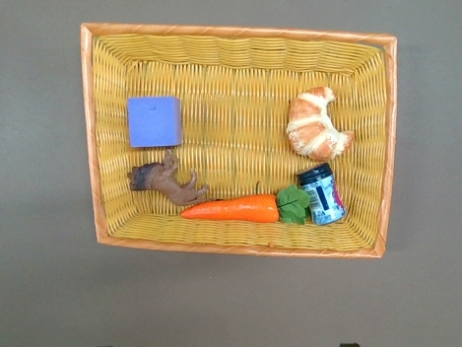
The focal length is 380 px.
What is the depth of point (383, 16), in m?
0.519
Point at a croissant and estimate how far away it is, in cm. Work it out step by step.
Pixel: (314, 138)
Endpoints: (299, 94), (332, 157)
Size in pixels = sqrt((332 - 299)^2 + (157 - 94)^2) = 71 px
True size ≈ 9.5 cm
Depth = focal length * true size / size in pixels = 380 * 9.5 / 71 = 50.8 cm
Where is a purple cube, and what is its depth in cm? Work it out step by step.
Pixel: (155, 120)
Endpoints: (128, 121), (180, 121)
Size in pixels = 180 - 128 = 52 px
True size ≈ 6.6 cm
Depth = focal length * true size / size in pixels = 380 * 6.6 / 52 = 48.2 cm
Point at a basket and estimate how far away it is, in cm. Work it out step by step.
Pixel: (235, 77)
Endpoints: (88, 136), (394, 145)
Size in pixels = sqrt((394 - 88)^2 + (145 - 136)^2) = 306 px
True size ≈ 39.3 cm
Depth = focal length * true size / size in pixels = 380 * 39.3 / 306 = 48.8 cm
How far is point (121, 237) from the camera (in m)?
0.517
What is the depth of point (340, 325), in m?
0.589
